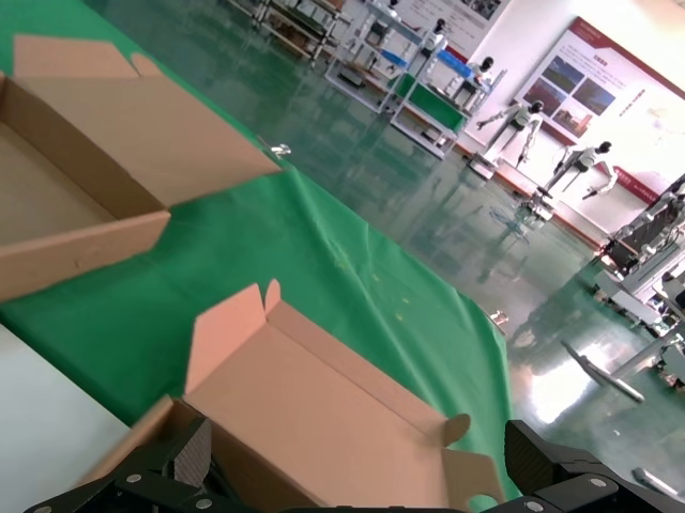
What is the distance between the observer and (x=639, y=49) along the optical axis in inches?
186.48

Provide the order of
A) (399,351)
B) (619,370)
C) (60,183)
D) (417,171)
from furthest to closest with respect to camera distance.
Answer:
(417,171), (619,370), (399,351), (60,183)

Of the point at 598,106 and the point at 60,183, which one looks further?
the point at 598,106

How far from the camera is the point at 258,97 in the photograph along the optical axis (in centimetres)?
331.4

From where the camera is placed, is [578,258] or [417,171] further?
[578,258]

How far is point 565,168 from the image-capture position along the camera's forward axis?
481.7cm

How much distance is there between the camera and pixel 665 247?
3.398 meters

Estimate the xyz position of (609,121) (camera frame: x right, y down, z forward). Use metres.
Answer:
(3.185, -1.648, 4.988)

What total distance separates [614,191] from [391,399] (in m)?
5.849

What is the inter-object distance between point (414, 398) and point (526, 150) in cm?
525.5

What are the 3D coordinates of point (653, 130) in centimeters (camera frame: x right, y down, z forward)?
(364.7, -150.5, 489.4)

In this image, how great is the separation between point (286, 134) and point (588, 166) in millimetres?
3598

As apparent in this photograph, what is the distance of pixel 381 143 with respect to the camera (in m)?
4.130

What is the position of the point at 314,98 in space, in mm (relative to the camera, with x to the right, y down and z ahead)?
(-299, -1566, 4107)

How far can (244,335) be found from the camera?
1.243ft

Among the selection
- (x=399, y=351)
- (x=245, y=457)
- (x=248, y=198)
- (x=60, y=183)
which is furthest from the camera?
(x=248, y=198)

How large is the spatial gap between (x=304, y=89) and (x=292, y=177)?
3778 millimetres

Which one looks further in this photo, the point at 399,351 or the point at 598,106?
the point at 598,106

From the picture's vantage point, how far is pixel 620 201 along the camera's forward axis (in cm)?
517.9

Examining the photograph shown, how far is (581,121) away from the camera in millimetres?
5061

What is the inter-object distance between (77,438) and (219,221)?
32.4 centimetres

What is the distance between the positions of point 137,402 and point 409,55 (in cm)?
528.2

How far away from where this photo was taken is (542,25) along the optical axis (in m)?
4.869
